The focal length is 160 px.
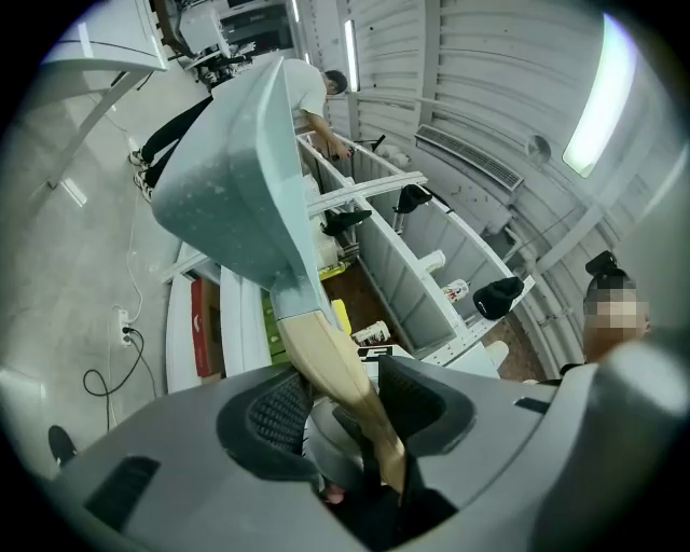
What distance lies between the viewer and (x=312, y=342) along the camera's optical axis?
4.43 inches

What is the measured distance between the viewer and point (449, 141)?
1.295 metres

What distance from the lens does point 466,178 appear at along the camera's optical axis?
1327 millimetres

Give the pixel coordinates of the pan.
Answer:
(233, 174)

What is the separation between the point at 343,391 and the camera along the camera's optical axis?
0.110 meters

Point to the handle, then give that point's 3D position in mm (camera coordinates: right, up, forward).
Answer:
(322,355), at (-16, -55, 111)

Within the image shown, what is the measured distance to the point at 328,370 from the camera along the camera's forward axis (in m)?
0.110

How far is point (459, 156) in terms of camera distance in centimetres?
126.4

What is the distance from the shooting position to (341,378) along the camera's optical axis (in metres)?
0.110

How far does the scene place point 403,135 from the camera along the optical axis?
218.5 centimetres
